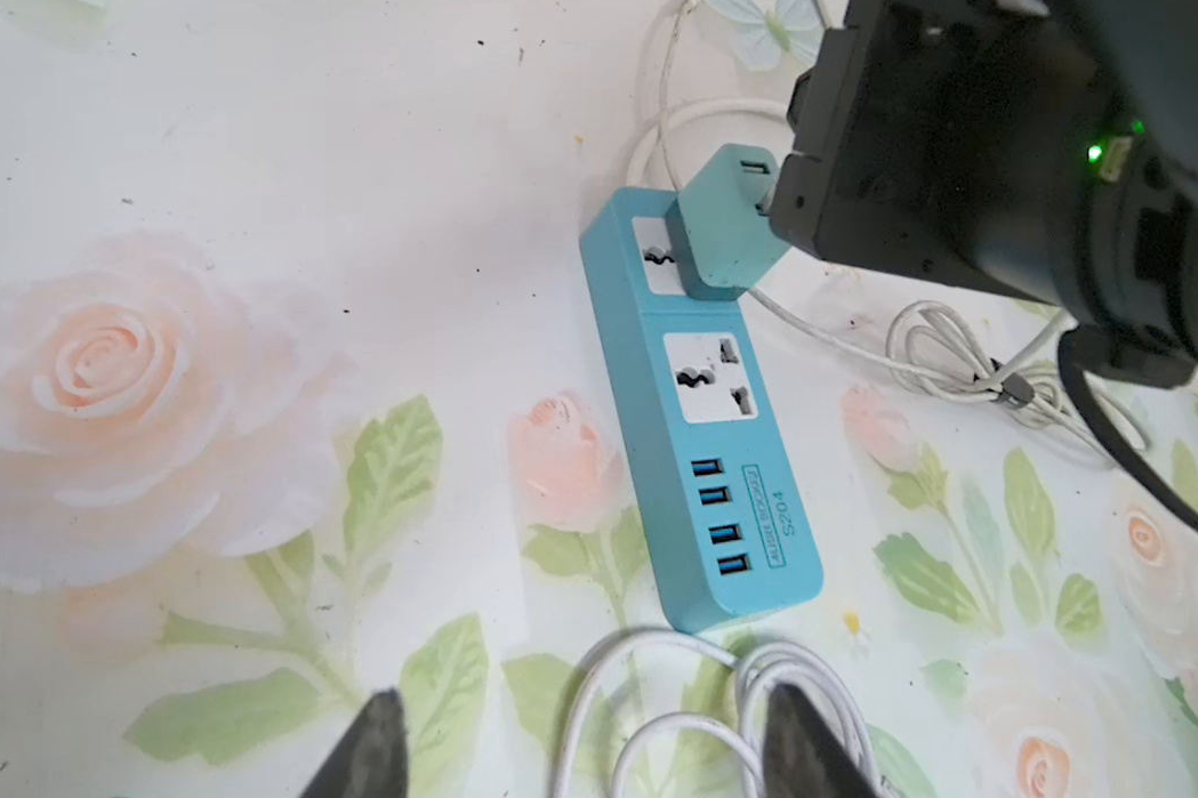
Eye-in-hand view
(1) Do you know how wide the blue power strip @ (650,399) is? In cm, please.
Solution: about 5.8 cm
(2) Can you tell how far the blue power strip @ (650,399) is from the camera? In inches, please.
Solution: about 11.3 in
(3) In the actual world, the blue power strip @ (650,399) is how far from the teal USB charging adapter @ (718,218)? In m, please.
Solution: about 0.068 m
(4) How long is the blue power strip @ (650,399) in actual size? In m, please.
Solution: about 0.160 m
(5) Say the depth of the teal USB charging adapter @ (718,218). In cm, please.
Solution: about 28.8 cm
